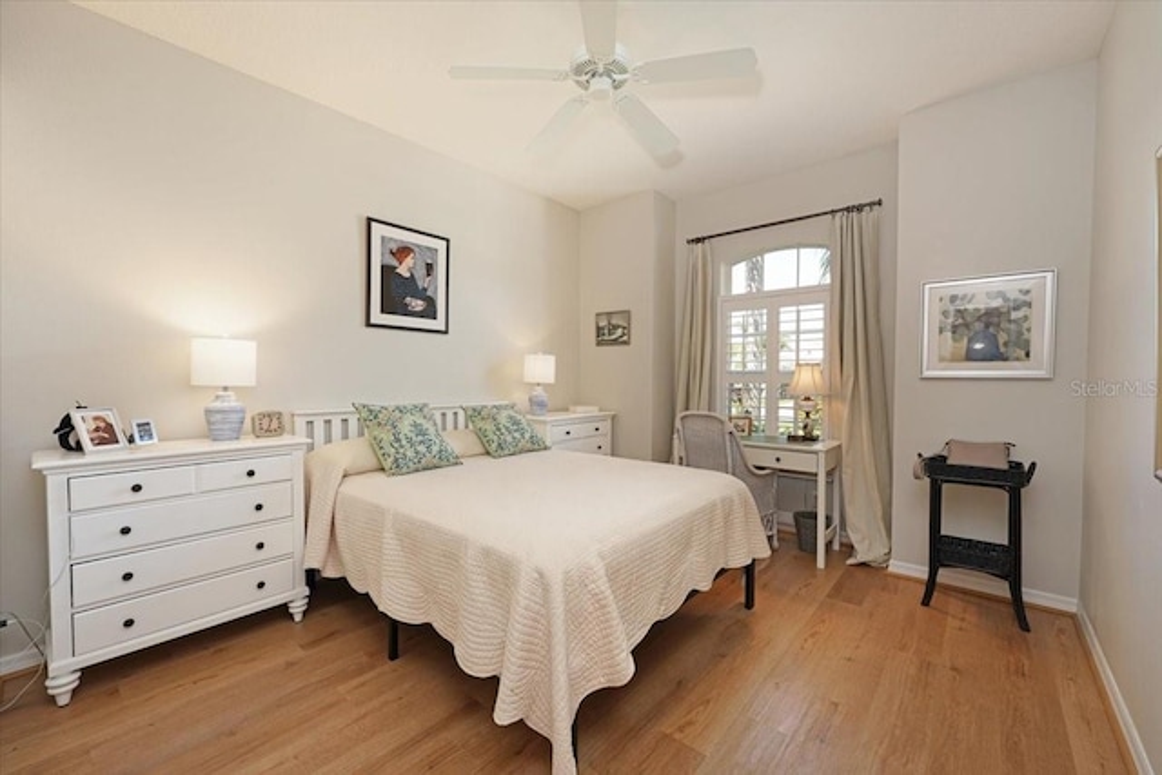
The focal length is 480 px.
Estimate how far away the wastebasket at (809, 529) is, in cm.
348.0
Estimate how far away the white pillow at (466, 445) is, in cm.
322.9
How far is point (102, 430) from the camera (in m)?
2.021
